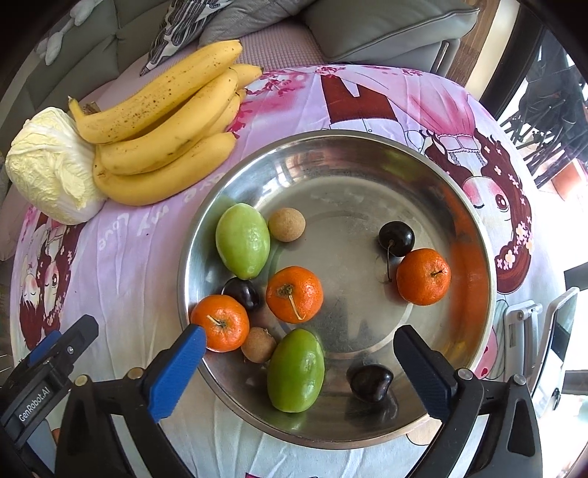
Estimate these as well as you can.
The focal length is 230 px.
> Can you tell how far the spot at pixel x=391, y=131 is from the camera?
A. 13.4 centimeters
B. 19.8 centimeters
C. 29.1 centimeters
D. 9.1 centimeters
B.
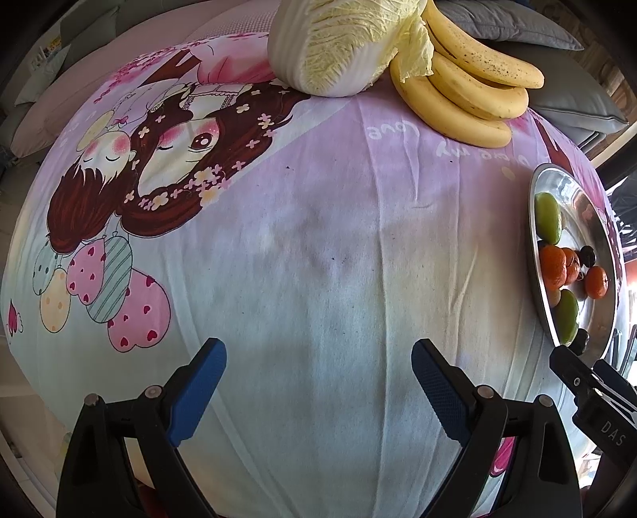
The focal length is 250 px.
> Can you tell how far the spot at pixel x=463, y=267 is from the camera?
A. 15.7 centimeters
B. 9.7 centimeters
A.
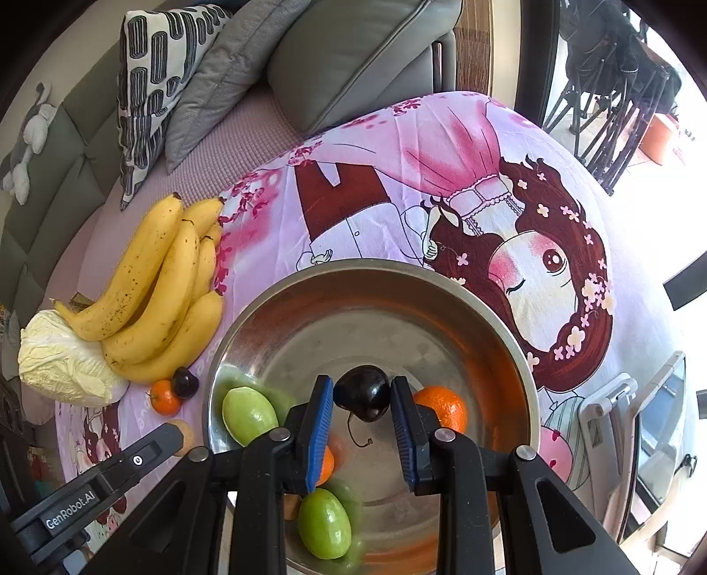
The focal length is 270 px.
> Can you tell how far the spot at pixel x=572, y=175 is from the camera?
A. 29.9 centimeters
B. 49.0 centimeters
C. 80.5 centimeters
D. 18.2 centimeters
D.
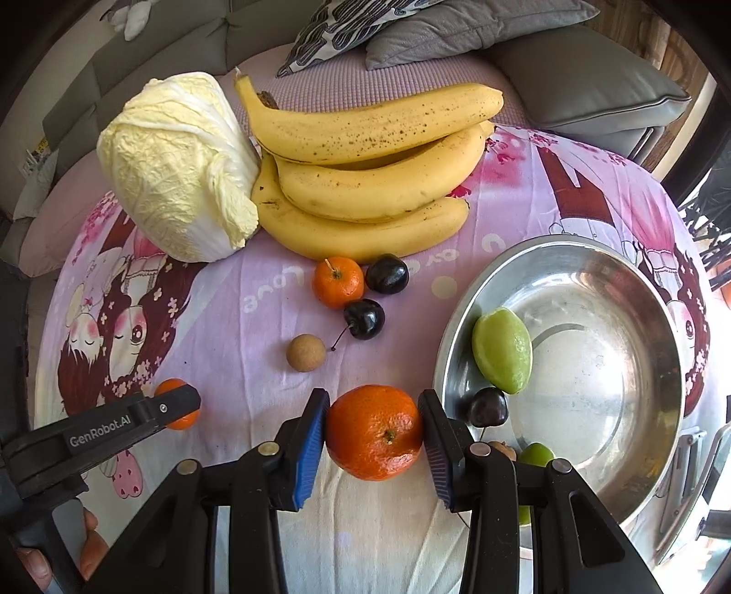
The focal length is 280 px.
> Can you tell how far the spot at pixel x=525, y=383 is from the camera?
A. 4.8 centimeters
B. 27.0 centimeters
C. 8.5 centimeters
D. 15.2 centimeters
D.
